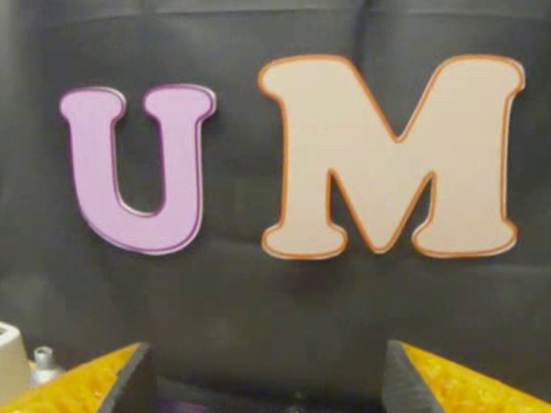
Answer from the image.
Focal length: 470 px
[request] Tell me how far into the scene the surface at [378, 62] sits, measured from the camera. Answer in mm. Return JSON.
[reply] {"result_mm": 582}
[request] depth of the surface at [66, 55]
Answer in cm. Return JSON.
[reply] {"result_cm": 70.1}
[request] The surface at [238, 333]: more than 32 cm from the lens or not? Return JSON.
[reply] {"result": true}
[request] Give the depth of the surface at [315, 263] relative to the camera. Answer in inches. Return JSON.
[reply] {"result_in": 25.7}
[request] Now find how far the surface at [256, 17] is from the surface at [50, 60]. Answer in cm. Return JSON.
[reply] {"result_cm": 38.0}
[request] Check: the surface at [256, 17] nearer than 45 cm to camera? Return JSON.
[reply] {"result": false}
